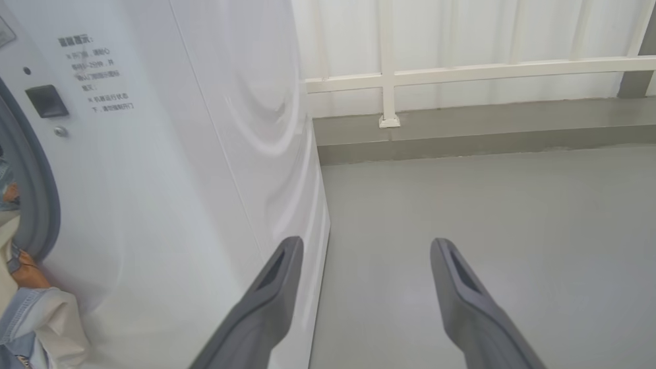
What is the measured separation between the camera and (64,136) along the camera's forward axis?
0.248m

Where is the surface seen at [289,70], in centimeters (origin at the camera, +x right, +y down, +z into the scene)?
(-5.5, -16.7, 48.6)

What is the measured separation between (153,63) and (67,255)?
24.1 centimetres

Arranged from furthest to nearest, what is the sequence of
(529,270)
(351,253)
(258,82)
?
(351,253) → (529,270) → (258,82)

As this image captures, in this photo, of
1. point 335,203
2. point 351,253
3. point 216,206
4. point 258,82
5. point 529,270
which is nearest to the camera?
point 216,206

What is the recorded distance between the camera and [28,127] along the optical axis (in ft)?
0.819

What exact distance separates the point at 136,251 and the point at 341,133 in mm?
826

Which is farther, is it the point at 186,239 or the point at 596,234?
the point at 596,234

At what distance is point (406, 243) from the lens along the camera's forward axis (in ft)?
2.269

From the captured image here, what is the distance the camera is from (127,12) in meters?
0.183

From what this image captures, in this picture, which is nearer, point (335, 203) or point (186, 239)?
point (186, 239)

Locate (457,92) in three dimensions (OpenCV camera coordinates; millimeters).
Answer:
(428, -302, 1030)

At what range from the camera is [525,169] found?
0.838 m

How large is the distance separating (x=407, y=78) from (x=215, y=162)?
2.625 feet

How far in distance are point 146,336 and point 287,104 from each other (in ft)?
1.072

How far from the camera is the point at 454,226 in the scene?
2.327ft

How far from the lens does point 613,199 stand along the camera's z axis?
0.676 m

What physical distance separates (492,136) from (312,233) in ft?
2.117

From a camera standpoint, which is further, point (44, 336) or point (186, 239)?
point (44, 336)

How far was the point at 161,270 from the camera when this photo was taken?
290 mm

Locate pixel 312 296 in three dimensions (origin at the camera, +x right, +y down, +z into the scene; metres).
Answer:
(-0.026, 0.192, 0.555)

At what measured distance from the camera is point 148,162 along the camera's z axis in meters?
0.229

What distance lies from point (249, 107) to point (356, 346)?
40.9 centimetres
